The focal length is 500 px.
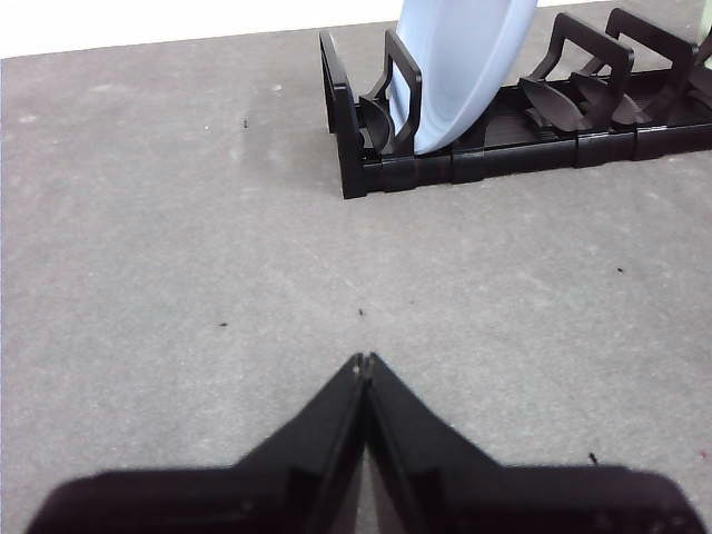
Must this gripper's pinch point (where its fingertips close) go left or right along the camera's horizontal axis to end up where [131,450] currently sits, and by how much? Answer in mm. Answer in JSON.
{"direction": "left", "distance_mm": 99}

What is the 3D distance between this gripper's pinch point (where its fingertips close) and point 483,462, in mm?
48

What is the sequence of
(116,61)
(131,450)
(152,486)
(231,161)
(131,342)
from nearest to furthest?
(152,486)
(131,450)
(131,342)
(231,161)
(116,61)

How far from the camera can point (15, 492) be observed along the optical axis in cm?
20.2

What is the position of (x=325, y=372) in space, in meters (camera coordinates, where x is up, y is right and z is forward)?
(-0.050, -0.019, 0.240)

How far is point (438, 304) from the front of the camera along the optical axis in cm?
27.0

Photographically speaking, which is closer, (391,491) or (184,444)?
(391,491)

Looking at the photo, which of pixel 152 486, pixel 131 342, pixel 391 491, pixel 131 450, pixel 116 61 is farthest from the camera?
pixel 116 61

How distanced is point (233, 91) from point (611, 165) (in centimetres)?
36.1

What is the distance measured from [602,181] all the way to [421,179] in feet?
0.410

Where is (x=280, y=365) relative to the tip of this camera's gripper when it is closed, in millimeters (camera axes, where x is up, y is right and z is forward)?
(-18, -41, 121)

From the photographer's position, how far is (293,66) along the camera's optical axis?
56.6 cm

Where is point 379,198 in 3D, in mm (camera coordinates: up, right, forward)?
(48, 11, 351)

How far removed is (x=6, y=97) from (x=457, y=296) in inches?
21.35

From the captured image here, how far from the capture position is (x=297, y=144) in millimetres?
421

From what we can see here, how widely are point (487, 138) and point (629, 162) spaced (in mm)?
103

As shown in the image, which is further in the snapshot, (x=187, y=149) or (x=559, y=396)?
(x=187, y=149)

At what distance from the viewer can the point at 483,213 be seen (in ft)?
1.087

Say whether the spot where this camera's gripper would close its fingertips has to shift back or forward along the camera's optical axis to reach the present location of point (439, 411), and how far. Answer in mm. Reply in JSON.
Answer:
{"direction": "forward", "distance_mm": 98}

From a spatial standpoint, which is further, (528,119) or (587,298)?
(528,119)

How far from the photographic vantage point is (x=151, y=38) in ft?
2.180

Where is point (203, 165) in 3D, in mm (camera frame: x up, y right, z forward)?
(81, -128, 401)

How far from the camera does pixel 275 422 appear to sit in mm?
221

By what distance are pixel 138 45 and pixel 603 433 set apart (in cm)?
69.2

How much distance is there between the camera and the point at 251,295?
0.283 m

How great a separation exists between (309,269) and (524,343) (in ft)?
0.415

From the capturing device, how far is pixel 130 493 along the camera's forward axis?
0.054 m
